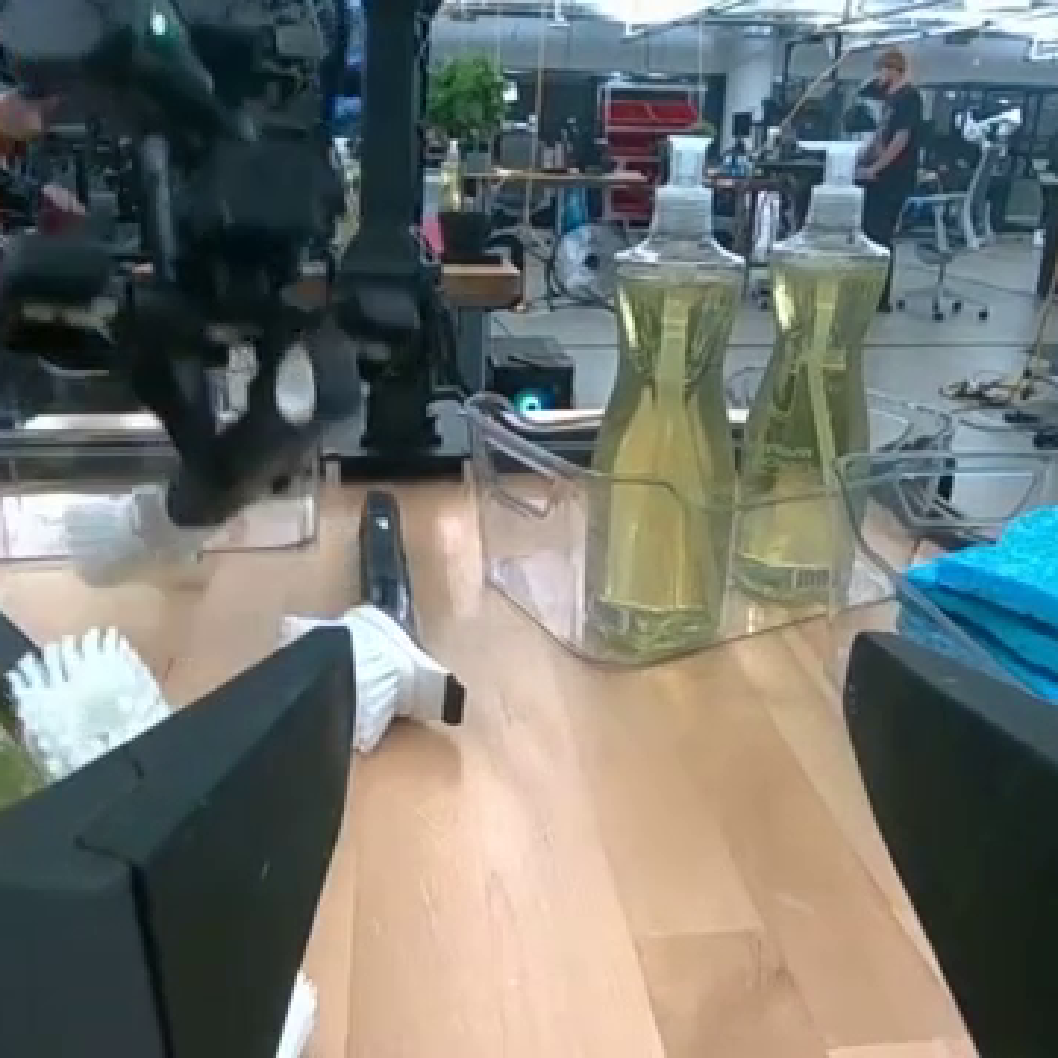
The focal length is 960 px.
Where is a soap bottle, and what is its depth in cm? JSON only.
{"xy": [806, 427], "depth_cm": 52.3}
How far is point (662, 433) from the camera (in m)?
0.480
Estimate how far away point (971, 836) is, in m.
0.083
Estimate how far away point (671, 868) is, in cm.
36.4
